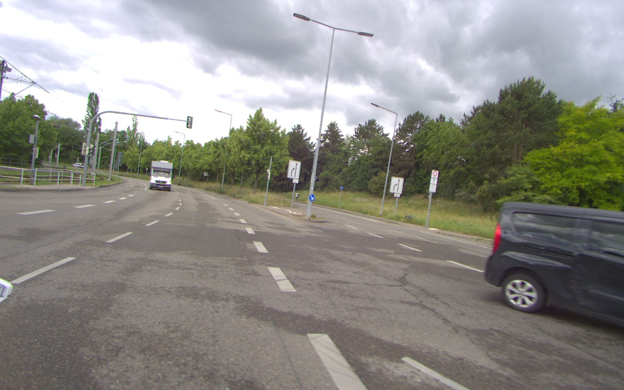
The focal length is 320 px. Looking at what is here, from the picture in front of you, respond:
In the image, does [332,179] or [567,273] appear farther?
[332,179]

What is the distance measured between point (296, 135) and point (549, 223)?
6959cm

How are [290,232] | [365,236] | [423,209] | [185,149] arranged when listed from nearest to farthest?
[290,232]
[365,236]
[423,209]
[185,149]

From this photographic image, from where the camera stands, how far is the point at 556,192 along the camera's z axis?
29836 millimetres

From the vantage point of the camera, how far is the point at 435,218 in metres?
31.8

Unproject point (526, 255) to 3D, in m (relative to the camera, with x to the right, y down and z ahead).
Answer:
(3.64, 0.85, 5.46)

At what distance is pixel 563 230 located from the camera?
514 centimetres

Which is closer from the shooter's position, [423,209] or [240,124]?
[423,209]

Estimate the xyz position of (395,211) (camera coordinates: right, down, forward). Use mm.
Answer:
(9622, 827, 37780)

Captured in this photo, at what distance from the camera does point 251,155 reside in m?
36.1

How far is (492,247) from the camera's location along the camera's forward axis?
585 cm

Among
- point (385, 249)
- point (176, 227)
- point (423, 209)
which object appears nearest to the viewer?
point (176, 227)

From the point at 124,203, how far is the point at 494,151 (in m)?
35.1

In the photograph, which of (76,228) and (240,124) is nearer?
(76,228)

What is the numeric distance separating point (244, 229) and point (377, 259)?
5.26m

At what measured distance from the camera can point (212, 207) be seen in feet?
66.9

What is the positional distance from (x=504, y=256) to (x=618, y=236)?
5.05 feet

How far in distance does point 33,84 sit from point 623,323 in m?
33.1

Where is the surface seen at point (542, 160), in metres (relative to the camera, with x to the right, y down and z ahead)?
(22.73, -4.13, 31.86)

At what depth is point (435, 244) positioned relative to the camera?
49.5 ft

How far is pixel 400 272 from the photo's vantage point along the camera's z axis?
7.64 meters

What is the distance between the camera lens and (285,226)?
14.9 metres

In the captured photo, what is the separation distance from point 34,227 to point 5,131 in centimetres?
4994
